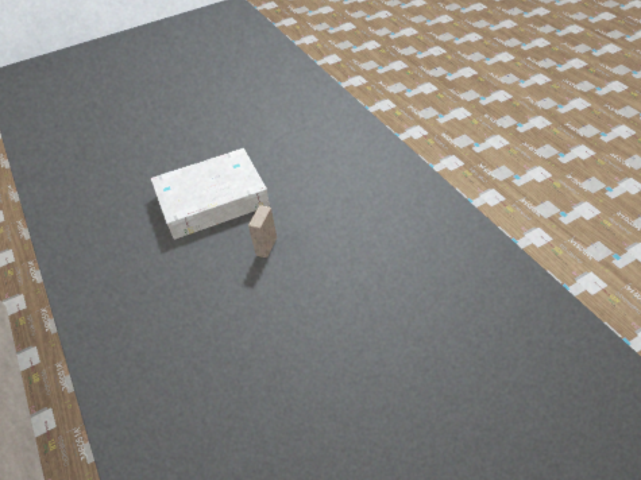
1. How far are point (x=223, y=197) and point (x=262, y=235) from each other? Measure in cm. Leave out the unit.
9.9
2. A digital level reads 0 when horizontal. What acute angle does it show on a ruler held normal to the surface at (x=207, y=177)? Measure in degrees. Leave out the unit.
90
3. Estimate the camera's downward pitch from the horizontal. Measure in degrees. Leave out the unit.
49
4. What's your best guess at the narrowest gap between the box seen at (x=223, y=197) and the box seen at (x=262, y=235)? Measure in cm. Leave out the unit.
5.0
